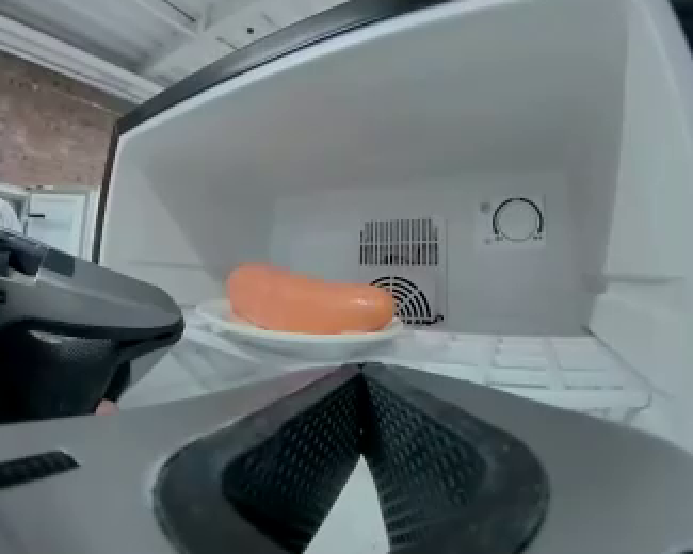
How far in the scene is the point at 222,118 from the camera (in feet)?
0.64

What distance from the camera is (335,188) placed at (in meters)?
0.35

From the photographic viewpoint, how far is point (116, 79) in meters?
1.96

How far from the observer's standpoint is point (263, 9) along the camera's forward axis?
5.117 feet

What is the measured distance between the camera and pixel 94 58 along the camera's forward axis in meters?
1.72

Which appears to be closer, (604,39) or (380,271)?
(604,39)

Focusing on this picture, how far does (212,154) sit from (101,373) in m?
0.19

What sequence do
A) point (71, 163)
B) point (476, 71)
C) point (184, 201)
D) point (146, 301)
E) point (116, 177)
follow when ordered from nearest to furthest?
point (476, 71)
point (146, 301)
point (116, 177)
point (184, 201)
point (71, 163)

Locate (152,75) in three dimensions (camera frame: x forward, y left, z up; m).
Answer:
(2.242, 1.764, 1.694)

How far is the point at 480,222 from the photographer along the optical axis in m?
0.28

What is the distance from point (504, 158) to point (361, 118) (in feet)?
0.42

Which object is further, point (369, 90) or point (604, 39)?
point (369, 90)

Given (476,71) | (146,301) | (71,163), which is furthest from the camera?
(71,163)

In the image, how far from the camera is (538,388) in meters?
0.13

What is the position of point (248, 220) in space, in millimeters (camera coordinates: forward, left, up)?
(371, 118, 65)

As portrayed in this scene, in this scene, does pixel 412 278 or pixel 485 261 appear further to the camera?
pixel 412 278

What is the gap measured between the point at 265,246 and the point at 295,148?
18.7 centimetres

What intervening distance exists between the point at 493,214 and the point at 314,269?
0.21 metres

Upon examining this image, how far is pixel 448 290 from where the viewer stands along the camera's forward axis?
11.93 inches

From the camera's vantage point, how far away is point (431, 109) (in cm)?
16.6

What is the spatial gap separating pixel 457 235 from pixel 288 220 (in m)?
0.21

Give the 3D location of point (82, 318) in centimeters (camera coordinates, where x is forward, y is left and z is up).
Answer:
(12.0, 11.3, -2.3)

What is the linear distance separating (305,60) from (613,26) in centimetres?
14.0
